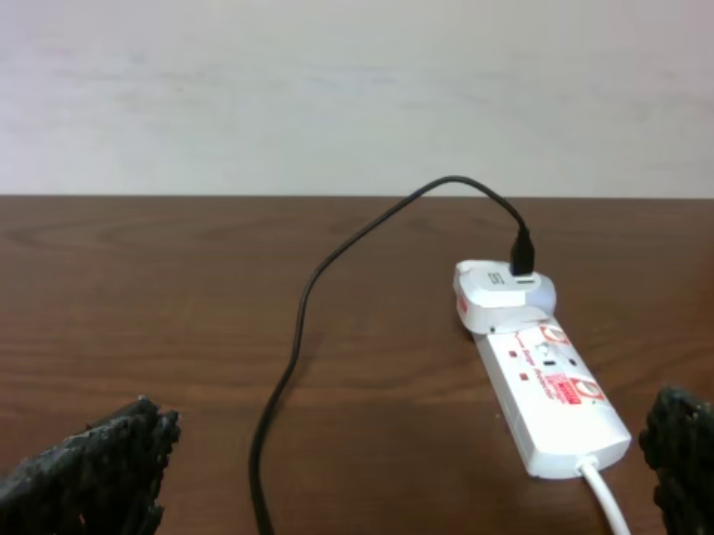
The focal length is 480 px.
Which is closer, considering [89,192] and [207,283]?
[207,283]

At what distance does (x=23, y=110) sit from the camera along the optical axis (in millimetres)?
567

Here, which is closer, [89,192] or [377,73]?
[377,73]

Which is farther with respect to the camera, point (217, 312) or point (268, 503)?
point (217, 312)

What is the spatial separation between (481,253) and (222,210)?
1.016ft

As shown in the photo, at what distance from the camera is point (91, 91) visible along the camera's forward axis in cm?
55.9

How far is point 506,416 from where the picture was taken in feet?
1.023

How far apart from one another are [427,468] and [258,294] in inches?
8.80

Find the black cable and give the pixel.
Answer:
(296,344)

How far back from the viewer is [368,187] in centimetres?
63.0

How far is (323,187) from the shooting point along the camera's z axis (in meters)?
0.629

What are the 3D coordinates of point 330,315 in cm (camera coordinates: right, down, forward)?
(-2.1, 4.1, 41.4)

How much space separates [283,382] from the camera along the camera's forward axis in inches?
13.52

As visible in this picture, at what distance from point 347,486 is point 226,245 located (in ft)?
1.025

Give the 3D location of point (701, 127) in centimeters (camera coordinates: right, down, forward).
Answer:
(45.5, -18.6, 60.0)

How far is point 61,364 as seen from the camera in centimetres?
36.2

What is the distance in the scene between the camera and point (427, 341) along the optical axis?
1.267ft

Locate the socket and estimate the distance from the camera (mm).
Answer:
(554,394), 297 mm

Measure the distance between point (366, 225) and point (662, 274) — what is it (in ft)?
1.059
